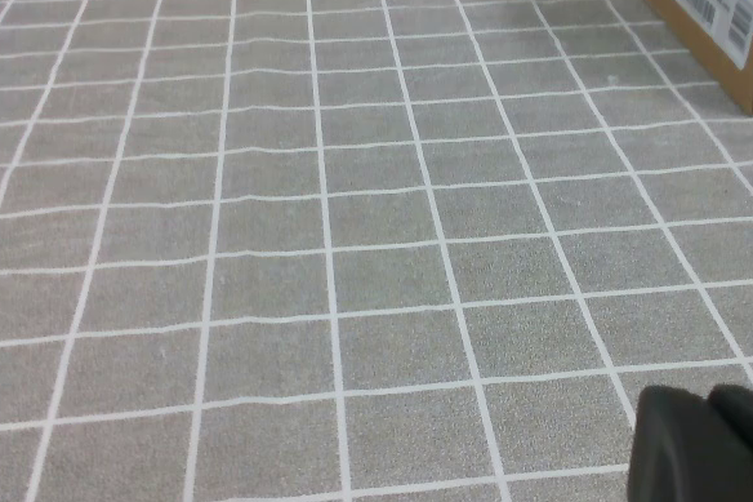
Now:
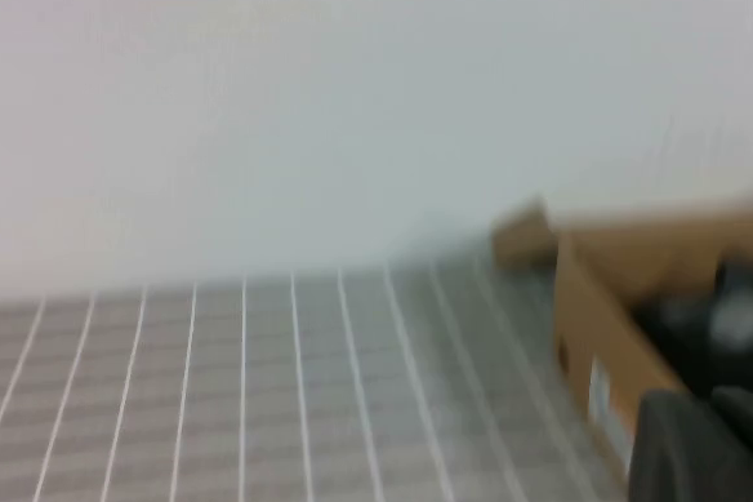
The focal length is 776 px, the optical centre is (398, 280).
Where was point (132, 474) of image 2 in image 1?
[100, 31]
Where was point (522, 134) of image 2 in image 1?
out of view
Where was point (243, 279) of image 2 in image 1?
out of view
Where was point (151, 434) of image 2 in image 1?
[125, 2]
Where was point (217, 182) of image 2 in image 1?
out of view
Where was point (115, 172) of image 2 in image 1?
out of view
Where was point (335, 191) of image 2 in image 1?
out of view
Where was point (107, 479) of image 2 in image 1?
[70, 34]
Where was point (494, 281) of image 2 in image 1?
out of view
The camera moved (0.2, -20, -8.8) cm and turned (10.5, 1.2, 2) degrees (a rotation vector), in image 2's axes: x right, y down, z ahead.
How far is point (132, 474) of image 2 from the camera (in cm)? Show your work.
Same point in image 1: (100, 31)
Lens distortion: small
With the camera's turn undone = (100, 31) rotated by (-10.5, -1.2, -2) degrees = (87, 190)
Disparity in y = 190 − 474 = -284 px
Pixels from centre = 190 − 280 = -90 px
Depth = (focal length × move down − pixels from centre × move ahead) / disparity = (776 × (-20) − (-90) × (-8.8)) / (-284) = (-15520 − 792) / (-284) = -16312 / (-284) = 57.4 cm
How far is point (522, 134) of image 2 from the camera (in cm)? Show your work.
Same point in image 1: out of view, so can't triangulate
Estimated depth ≈ 74.7 cm
